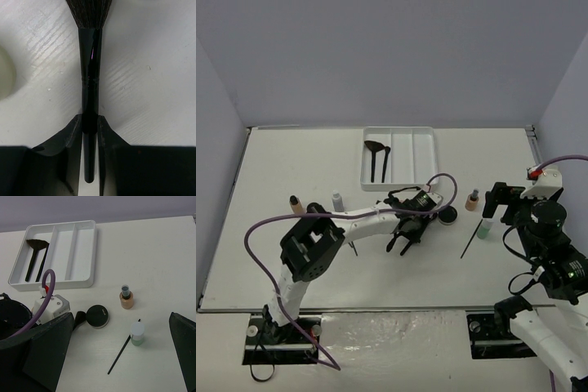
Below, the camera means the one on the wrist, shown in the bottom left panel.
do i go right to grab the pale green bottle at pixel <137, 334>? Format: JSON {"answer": true}
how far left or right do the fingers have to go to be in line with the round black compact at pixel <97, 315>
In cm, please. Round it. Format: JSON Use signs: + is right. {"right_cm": -6}
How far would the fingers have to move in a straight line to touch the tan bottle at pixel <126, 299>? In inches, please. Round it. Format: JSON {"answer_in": 11}
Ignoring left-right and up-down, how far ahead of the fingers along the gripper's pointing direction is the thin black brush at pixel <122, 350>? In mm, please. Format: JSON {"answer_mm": 80}
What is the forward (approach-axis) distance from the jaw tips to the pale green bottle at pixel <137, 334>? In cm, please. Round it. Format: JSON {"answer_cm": 7}
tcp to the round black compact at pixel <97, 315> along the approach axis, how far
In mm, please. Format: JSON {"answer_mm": 162}
